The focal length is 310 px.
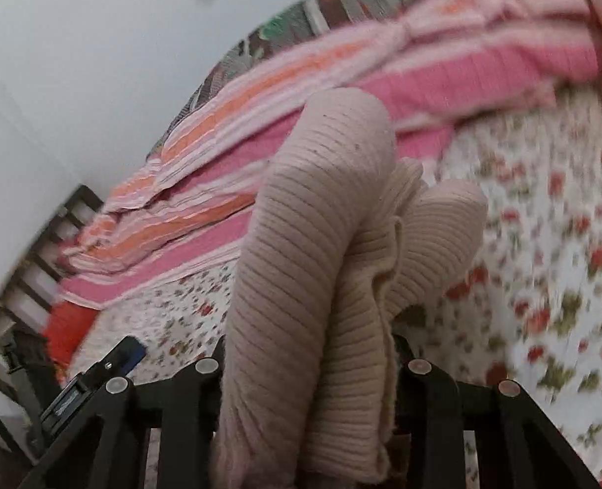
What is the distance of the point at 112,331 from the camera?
643mm

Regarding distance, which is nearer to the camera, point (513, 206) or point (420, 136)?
point (513, 206)

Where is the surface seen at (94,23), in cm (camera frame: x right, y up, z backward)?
(-65.0, 66.5, -58.4)

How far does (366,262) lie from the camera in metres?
0.08

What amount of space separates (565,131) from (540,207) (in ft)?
0.49

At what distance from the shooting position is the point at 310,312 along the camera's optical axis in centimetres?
6.8

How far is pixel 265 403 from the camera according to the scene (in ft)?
0.20

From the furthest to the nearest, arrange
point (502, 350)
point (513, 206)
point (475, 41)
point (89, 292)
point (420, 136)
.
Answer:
point (89, 292)
point (420, 136)
point (475, 41)
point (513, 206)
point (502, 350)

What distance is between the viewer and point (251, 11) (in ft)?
1.69

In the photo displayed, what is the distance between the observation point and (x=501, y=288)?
203 millimetres

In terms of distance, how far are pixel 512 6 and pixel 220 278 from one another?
61.1 cm

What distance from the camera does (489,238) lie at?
24.6cm

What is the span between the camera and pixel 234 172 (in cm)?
50.6

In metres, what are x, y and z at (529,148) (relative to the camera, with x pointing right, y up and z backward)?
(0.276, 0.114, -0.280)

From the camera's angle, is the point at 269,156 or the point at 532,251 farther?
the point at 269,156

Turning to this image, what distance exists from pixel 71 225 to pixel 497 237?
1.48m

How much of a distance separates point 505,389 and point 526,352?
13.9 cm

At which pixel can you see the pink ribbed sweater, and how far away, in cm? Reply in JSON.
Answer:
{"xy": [317, 241], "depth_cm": 7.1}
